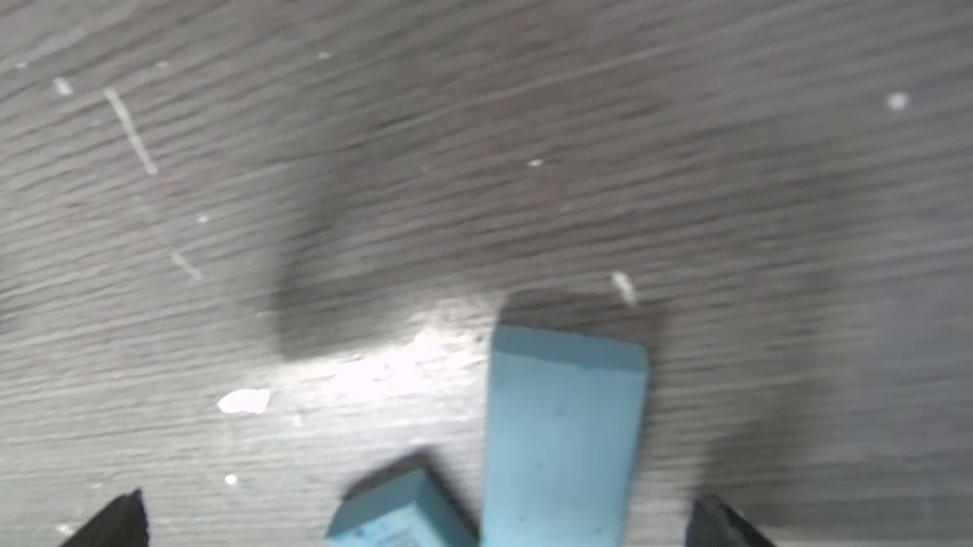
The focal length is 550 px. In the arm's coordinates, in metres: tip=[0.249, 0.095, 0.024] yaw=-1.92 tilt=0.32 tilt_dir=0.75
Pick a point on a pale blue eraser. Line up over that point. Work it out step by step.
Pale blue eraser: at (561, 460)
Spot straight below the gripper: (454, 454)
Gap right in the image ≈ 0.021 m
Gap up in the image ≈ 0.010 m
Image right, in the arm's axes = (cos(yaw), sin(yaw)) = (cos(-1.92), sin(-1.92)) = (-0.342, -0.940)
Image up, in the arm's axes = (-sin(yaw), cos(yaw)) = (0.940, -0.342)
Move = gap right × image right + gap up × image up = 0.021 × (-0.342, -0.940) + 0.010 × (0.940, -0.342) = (0.002, -0.023) m
New position = tip + move = (0.249, 0.095) + (0.002, -0.023) = (0.251, 0.072) m
Length of the move = √(0.002² + (-0.023)²) = 0.023 m
Lined up already (within 0.02 m)? 0.023 ≥ 0.02, so no
